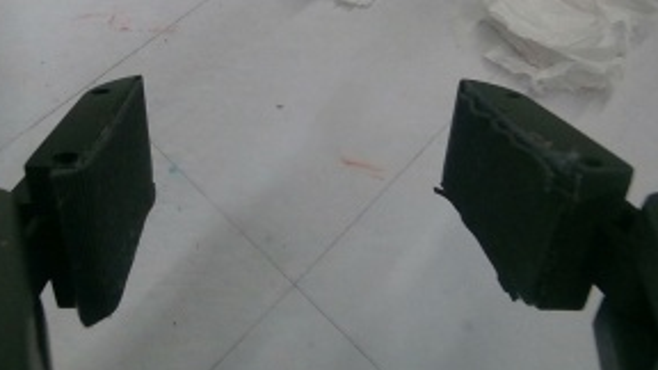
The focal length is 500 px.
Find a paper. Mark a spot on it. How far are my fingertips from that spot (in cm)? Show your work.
Where the fingertips would meet: pixel (291, 138), depth ~ 10.8 cm
Paper: pixel (570, 26), depth ~ 17.2 cm
Forward = object depth - fingertip depth = 17.2 - 10.8 = 6.4 cm
Right of the fingertips ~ 10.0 cm
Down from the fingertips ~ -4.2 cm
Distance = sqrt(forward**2 + right**2 + down**2) = sqrt(6.4**2 + 10.0**2 + (-4.2)**2) = 12.6 cm
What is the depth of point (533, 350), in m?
0.132
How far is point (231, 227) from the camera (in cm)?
14.5
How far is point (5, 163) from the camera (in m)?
0.152
